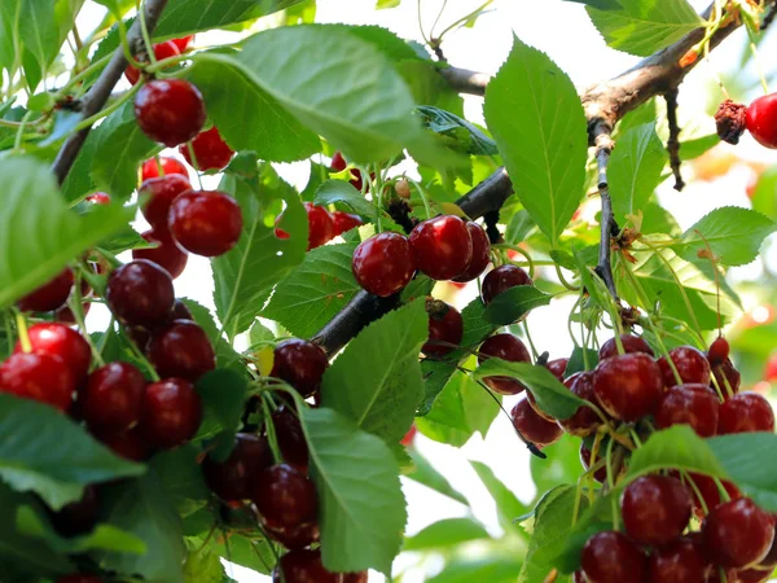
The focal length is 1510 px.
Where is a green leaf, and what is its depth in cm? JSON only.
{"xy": [539, 135], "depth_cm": 54.8}
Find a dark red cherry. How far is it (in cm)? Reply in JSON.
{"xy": [205, 222], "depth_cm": 45.8}
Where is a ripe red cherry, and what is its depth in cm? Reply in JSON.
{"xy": [61, 346], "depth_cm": 41.1}
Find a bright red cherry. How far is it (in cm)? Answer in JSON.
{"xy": [170, 110], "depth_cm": 45.8}
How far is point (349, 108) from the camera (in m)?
0.420
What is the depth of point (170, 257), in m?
0.524
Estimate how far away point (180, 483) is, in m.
0.433
